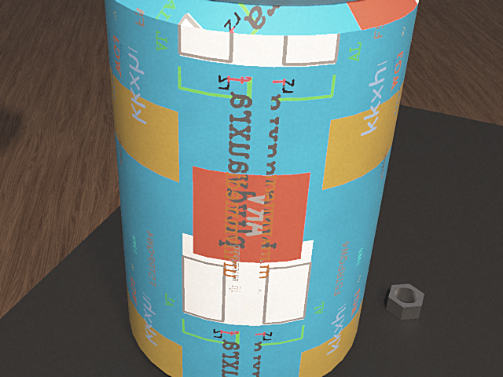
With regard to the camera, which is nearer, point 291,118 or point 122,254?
point 291,118

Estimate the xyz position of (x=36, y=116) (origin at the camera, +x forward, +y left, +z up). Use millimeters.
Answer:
(1409, 467, 156)

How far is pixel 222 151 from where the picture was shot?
16.1 cm

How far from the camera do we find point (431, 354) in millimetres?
237

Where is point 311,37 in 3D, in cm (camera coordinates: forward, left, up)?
(14.6, -1.3, 3.4)

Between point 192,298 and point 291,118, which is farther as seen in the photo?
point 192,298

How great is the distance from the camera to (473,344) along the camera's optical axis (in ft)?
0.79

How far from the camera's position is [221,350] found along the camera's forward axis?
199 millimetres

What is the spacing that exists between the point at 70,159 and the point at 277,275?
114.5 cm

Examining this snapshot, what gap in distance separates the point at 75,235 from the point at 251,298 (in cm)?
92.6

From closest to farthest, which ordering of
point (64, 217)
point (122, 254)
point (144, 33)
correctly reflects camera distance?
point (144, 33)
point (122, 254)
point (64, 217)

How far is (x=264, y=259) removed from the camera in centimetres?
17.9

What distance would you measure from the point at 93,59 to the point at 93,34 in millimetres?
189

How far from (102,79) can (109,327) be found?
1418 mm

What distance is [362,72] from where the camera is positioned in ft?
0.52

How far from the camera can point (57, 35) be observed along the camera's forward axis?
71.83 inches

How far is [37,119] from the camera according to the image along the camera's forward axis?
139.7cm
